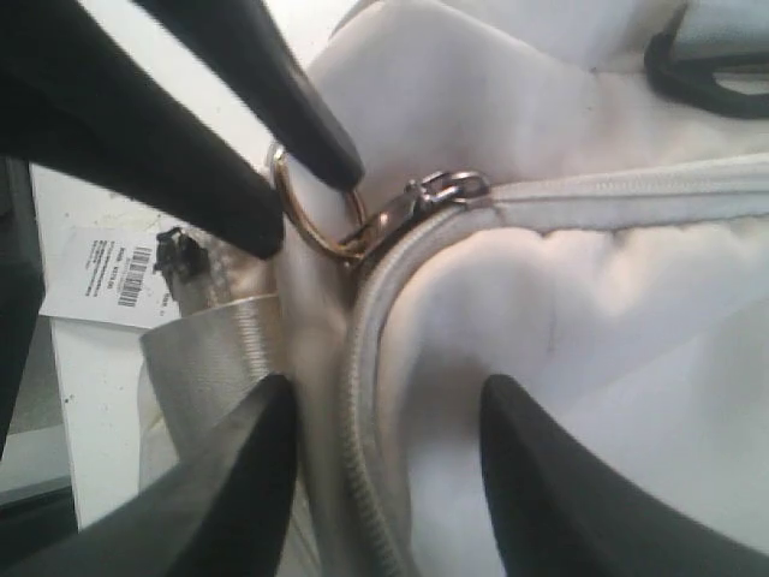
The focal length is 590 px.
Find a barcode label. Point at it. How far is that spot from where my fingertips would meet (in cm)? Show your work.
Where the fingertips would meet: pixel (391, 429), depth ≈ 12.0 cm
Barcode label: pixel (114, 283), depth ≈ 29.2 cm
Ahead = object depth - fingertip depth = 29.2 - 12.0 = 17.2 cm
Right of the fingertips ≈ -13.3 cm
Down from the fingertips ≈ -2.4 cm
Straight-line distance = √(ahead² + right² + down²) = √(17.2² + (-13.3)² + (-2.4)²) = 21.9 cm
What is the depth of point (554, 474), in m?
0.08
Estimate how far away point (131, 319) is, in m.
0.28
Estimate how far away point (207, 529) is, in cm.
6.8
